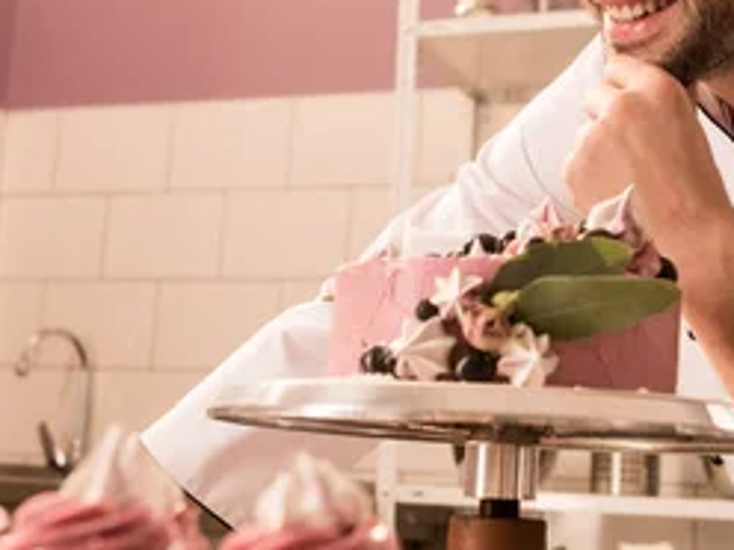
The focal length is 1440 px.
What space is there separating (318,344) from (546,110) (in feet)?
1.35

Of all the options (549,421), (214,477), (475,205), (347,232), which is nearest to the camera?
(549,421)

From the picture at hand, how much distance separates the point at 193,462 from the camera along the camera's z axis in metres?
1.35

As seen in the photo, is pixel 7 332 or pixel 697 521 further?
pixel 7 332

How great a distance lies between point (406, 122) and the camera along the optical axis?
2893 millimetres

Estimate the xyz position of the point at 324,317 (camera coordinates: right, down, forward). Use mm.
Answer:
(-40, 41, 1408)

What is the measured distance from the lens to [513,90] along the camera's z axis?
10.5ft

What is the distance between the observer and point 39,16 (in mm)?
3852

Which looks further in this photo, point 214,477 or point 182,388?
point 182,388

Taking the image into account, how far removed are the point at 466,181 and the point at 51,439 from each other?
2075 millimetres

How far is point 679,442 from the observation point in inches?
39.0

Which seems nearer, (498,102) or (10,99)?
(498,102)

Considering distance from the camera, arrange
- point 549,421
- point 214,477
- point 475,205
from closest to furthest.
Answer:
point 549,421 < point 214,477 < point 475,205

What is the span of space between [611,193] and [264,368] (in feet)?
1.23

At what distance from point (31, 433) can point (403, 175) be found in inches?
50.4

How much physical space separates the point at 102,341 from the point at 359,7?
102 cm

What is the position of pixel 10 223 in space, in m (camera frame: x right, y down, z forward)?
(-0.89, -0.13, 3.79)

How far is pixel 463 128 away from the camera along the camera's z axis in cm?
323

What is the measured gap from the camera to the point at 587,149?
4.06 feet

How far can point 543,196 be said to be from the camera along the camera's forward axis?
1630 mm

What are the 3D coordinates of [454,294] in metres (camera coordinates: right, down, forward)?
(0.06, 0.01, 0.98)

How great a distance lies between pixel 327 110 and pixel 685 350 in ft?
6.66

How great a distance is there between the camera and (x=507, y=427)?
1.03 meters
